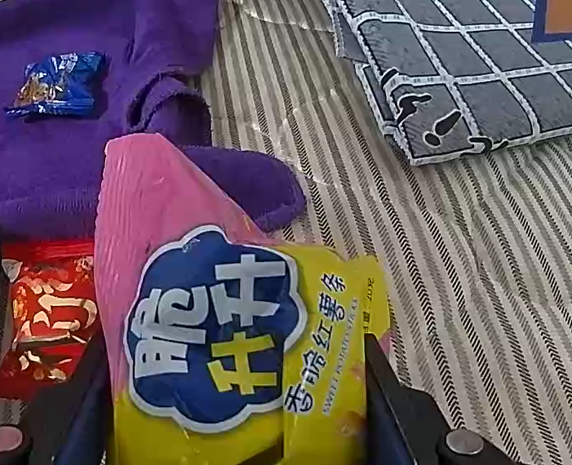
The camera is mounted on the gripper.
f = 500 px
A straight line from the pink-yellow bag @ (225, 380) to the point at (521, 25) would be 296 millimeters long.
In camera coordinates, the pink-yellow bag @ (225, 380) has a depth of 84 millimeters.
Straight-line distance, the point at (180, 420) to the point at (70, 434): 19 millimeters.
Seen from the camera, the point at (521, 25) lies at a depth of 277 millimeters.
Along the optical axis, the point at (564, 181) is offset behind the point at (180, 420) by 157 millimeters.
In the depth comparison of the point at (22, 112) and the point at (255, 307), the closer one is the point at (255, 307).
